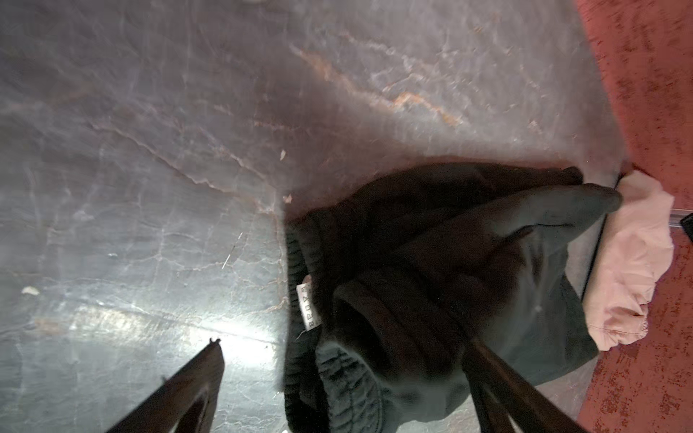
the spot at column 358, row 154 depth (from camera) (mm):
199
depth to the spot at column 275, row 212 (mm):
174
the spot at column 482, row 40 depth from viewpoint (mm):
250
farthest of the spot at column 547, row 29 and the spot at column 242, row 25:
spot at column 547, row 29
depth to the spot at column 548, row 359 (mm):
337
